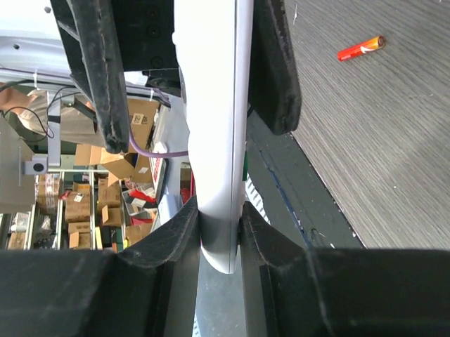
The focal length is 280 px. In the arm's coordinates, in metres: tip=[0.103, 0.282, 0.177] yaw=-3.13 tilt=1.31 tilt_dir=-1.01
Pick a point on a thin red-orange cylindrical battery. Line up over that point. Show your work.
Thin red-orange cylindrical battery: at (377, 42)
Going straight down, the gripper lands at: (397, 200)
Gap right in the image ≈ 0.000 m
Gap up in the image ≈ 0.133 m
Image right, in the arm's axes = (cos(yaw), sin(yaw)) = (cos(-3.13), sin(-3.13)) = (-1.000, -0.012)
Image up, in the arm's axes = (-sin(yaw), cos(yaw)) = (0.012, -1.000)
Move = gap right * image right + gap up * image up = 0.000 * (-1.000, -0.012) + 0.133 * (0.012, -1.000) = (0.002, -0.133) m
New position = tip + move = (0.103, 0.282) + (0.002, -0.133) = (0.105, 0.149) m
Length of the move = sqrt(0.002^2 + (-0.133)^2) = 0.133 m
Lined up before the move (within 0.02 m)? 0.133 >= 0.02, so no
